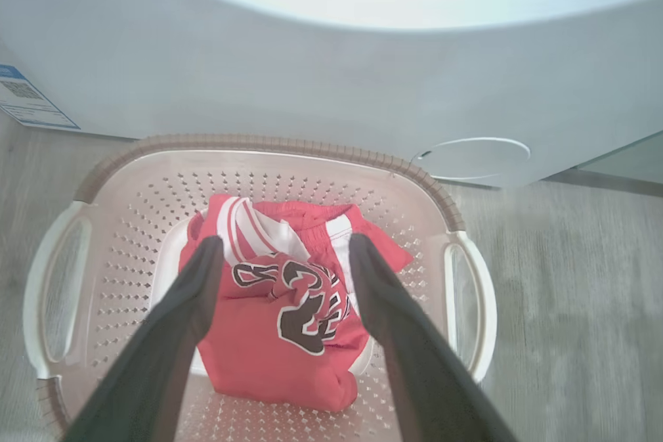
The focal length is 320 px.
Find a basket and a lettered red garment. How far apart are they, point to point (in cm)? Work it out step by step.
Basket: at (100, 278), depth ~ 25.4 cm
Lettered red garment: at (280, 347), depth ~ 23.1 cm
Offset across the image ~ 15.3 cm
Depth offset = 25.4 - 23.1 = 2.3 cm
Distance = sqrt(offset across the image**2 + depth offset**2) = sqrt(15.3**2 + 2.3**2) = 15.5 cm
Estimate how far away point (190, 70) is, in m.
0.237
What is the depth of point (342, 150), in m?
0.262
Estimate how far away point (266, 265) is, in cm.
23.9
